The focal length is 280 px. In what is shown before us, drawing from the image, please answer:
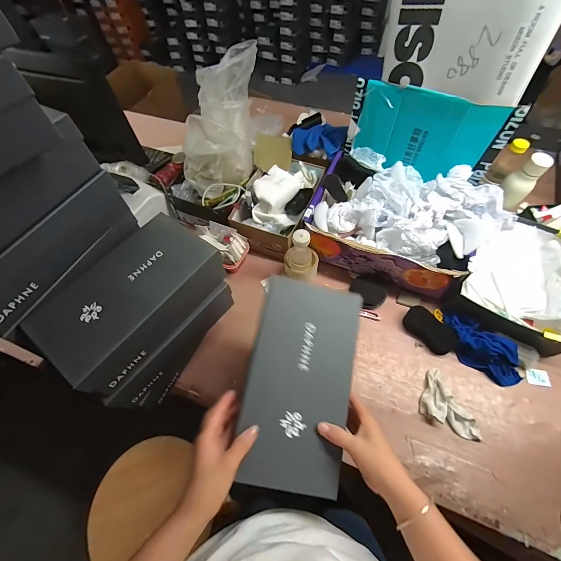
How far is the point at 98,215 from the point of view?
514mm

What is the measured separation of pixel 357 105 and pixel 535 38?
0.34 m

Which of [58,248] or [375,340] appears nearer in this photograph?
[58,248]

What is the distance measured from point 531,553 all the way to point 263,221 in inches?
34.05

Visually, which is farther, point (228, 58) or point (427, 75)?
point (228, 58)

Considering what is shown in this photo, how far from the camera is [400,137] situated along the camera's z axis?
2.373 feet

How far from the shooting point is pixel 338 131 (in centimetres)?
87.2

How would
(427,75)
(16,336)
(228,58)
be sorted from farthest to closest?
(228,58), (427,75), (16,336)

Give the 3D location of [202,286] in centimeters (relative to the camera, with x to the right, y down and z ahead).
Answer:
(-14.8, 1.2, 53.7)

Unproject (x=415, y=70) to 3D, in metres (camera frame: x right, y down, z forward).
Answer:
(0.290, -0.451, 0.607)

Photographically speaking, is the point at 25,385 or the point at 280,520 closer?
the point at 280,520

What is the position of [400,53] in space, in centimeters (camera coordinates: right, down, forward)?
(25.1, -47.7, 59.2)

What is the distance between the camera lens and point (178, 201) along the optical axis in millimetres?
885

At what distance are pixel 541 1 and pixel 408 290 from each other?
56.7cm

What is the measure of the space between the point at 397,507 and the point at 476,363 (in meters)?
0.45

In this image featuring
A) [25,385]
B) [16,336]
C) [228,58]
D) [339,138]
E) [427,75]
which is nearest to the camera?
[16,336]

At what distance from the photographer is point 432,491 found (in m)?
0.55

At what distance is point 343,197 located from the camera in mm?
757

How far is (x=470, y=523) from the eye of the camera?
1.781ft

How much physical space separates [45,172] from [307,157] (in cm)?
69.3

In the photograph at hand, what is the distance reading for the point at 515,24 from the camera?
0.49 meters

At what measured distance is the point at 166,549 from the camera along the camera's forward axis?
31.4cm

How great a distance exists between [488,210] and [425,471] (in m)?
0.59
